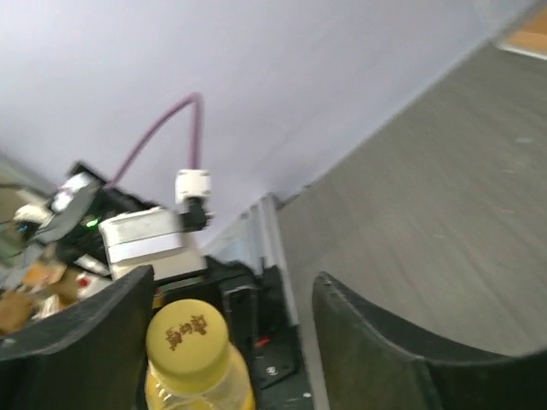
To reach the yellow-orange bottle, the hand has to go left.
The straight-line distance between the gripper tips and the yellow cap at (189, 347) is 1.5 in.
